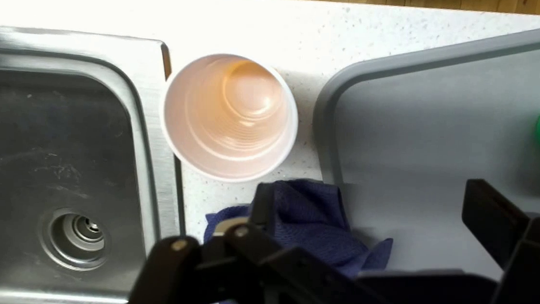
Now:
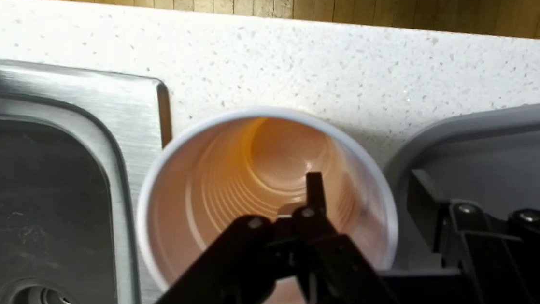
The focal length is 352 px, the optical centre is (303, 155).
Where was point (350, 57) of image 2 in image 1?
[292, 22]
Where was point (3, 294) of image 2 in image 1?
[44, 221]
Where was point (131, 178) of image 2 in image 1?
[146, 112]
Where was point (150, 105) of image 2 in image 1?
[157, 59]
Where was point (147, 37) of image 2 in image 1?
[152, 11]
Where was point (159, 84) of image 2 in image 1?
[162, 44]
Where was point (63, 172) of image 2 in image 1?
[87, 120]
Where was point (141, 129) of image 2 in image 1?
[152, 77]
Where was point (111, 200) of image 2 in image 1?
[132, 129]
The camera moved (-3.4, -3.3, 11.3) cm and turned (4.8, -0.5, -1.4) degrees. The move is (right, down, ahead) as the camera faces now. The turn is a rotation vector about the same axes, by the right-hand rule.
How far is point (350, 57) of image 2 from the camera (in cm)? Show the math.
Same point in image 1: (292, 22)
Lens distortion: small
Corrected for the turn = (292, 22) rotated by (-4.8, 0.5, 1.4) degrees = (298, 55)
Disparity in x = 298 - 350 = -52 px
Pixels from centre = 298 - 303 = -5 px
Depth = (focal length * move right - pixels from centre * move ahead) / disparity = (352 * (-3.4) - (-5) * 11.3) / (-52) = (-1196.8 - (-56.5)) / (-52) = -1140.3 / (-52) = 21.9 cm
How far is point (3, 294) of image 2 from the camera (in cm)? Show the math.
Same point in image 1: (44, 221)
Lens distortion: small
Corrected for the turn = (44, 221) rotated by (-4.8, 0.5, 1.4) degrees = (42, 245)
Disparity in y = 245 - 294 = -49 px
Pixels from centre = 245 - 155 = 90 px
Depth = (focal length * move down - pixels from centre * move ahead) / disparity = (352 * (-3.3) - 90 * 11.3) / (-49) = (-1161.6 - 1017) / (-49) = -2178.6 / (-49) = 44.5 cm
